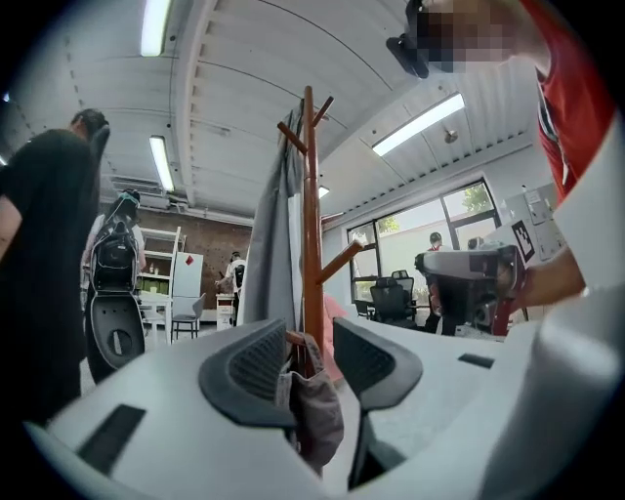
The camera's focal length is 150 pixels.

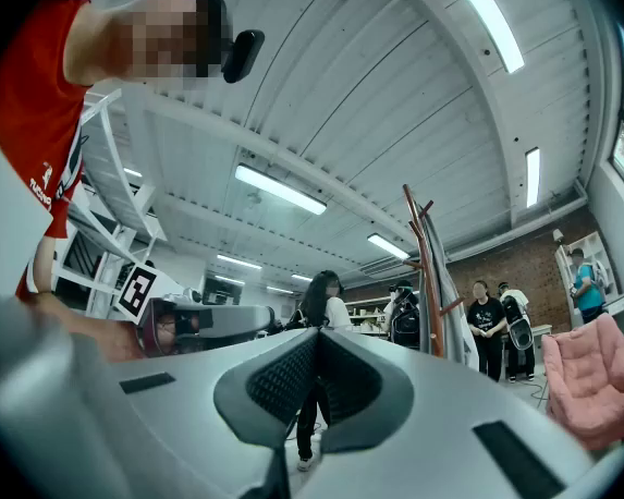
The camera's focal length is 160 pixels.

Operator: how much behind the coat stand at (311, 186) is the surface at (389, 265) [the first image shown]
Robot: 3.07 metres.
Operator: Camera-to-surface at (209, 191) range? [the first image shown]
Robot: 2.69 metres.
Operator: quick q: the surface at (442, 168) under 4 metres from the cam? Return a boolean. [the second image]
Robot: True
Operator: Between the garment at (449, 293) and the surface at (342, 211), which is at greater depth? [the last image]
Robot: The surface at (342, 211).
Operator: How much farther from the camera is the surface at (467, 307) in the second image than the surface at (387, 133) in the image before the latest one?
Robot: 0.96 metres.
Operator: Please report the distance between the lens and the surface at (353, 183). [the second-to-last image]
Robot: 2.77 metres.
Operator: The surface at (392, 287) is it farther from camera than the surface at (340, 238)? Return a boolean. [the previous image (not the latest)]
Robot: False
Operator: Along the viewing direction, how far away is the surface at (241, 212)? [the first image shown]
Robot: 3.74 metres.
